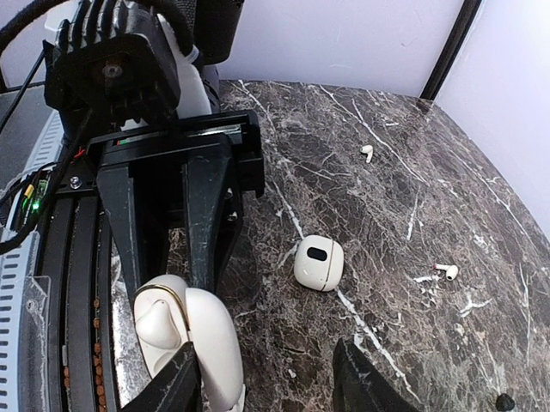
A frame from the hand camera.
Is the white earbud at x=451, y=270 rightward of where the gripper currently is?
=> Yes.
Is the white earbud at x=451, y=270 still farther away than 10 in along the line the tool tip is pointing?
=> No.
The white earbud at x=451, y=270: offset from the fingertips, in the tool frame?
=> 8.4 in right, 4.1 in down, 6.6 in forward.
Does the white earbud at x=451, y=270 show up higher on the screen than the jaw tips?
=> Yes.
